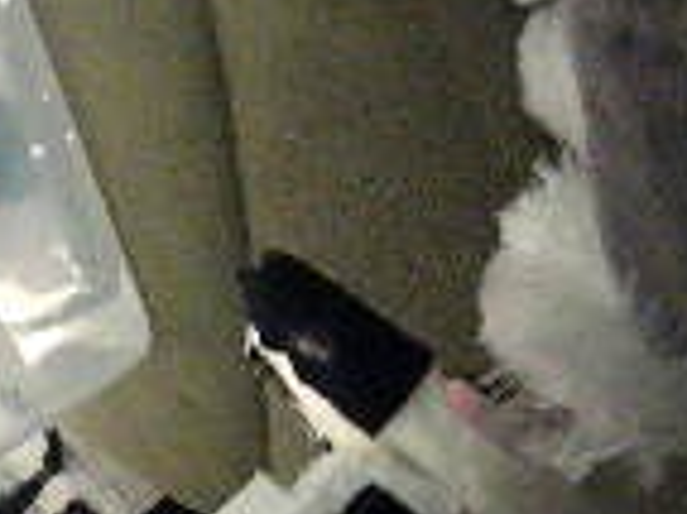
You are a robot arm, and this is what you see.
1. What's the z-distance of the surface at (36, 353) from the camera?
a. 4.3 in
b. 6.7 in
c. 10.5 in
a
2. What's the z-distance of the surface at (12, 300) from the camera?
a. 1.0 in
b. 0.5 in
c. 4.0 in
d. 2.0 in
c
3. What's the z-distance of the surface at (165, 348) from the camera?
a. 7.6 in
b. 5.4 in
c. 10.7 in
a
4. What's the z-distance of the surface at (228, 463) from the camera?
a. 4.3 in
b. 8.0 in
b
5. What's the z-distance of the surface at (26, 64) from the camera?
a. 2.7 in
b. 5.1 in
c. 0.8 in
d. 1.5 in
b
